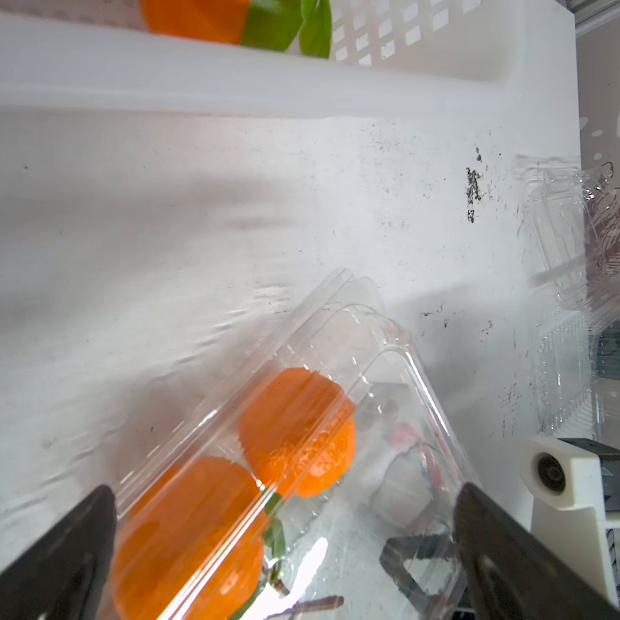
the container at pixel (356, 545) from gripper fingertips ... 0.195 metres
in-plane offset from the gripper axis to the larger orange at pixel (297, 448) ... 0.006 metres right, then 0.041 metres down
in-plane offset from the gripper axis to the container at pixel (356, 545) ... 0.051 metres right, then 0.167 metres down
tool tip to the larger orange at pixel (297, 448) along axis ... 0.053 metres
